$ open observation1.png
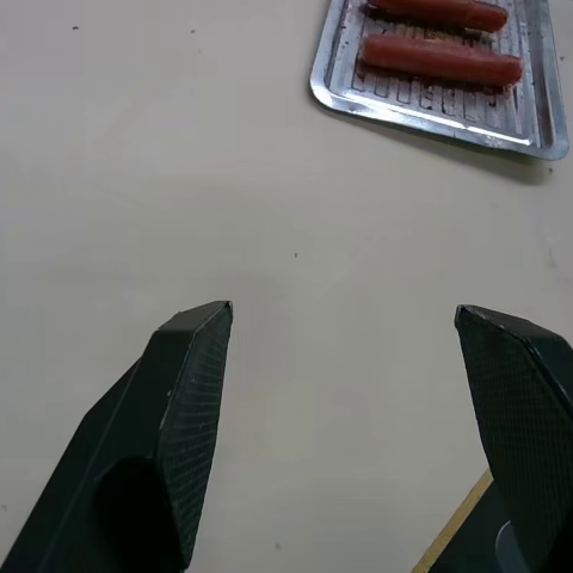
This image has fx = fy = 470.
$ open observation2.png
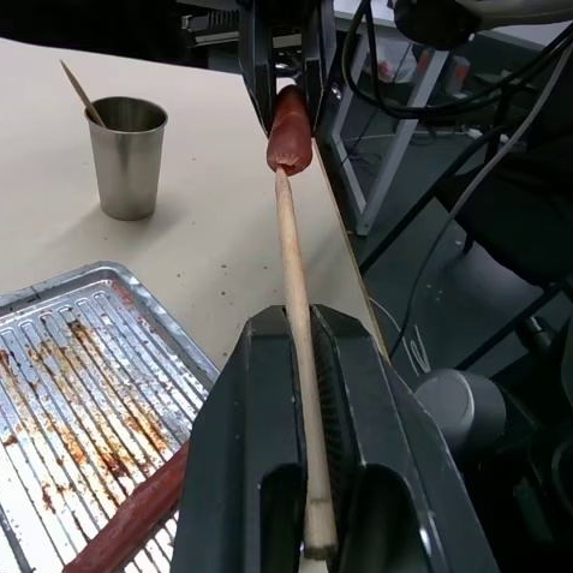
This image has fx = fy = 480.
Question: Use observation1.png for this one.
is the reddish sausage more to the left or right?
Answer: Right

